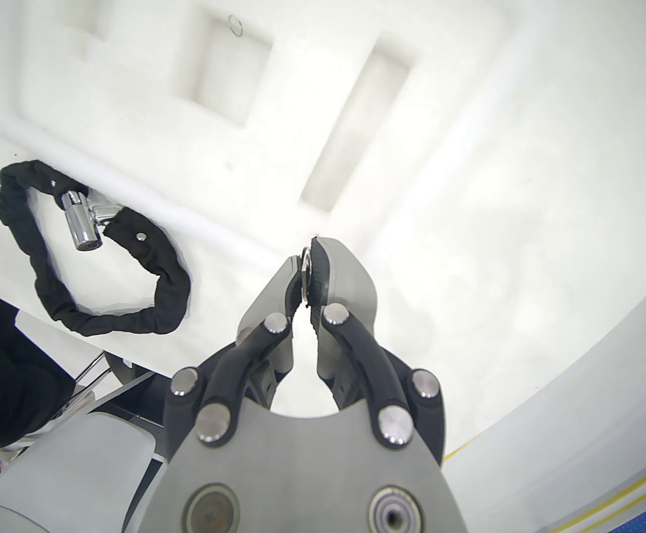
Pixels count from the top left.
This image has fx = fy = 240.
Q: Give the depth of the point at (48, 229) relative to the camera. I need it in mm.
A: about 240 millimeters
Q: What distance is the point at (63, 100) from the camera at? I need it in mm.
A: about 147 millimeters
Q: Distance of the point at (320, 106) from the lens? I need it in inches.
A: about 5.3 inches
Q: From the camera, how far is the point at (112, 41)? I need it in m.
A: about 0.131 meters
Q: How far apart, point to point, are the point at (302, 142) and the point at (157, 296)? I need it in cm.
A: about 19.8 centimeters
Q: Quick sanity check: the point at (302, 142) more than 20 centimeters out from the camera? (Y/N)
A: N
